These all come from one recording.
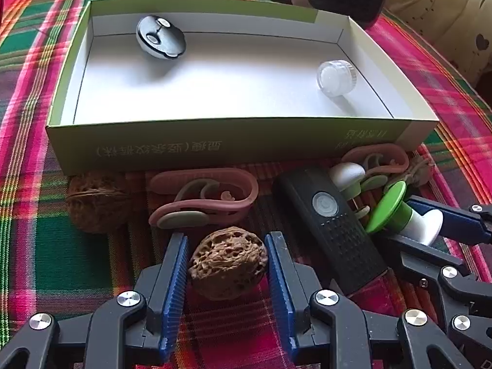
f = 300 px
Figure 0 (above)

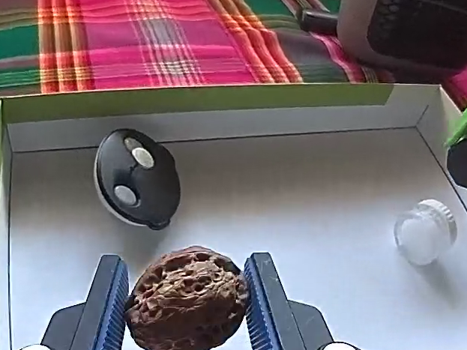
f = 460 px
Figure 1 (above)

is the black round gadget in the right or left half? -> left
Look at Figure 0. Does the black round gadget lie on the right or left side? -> left
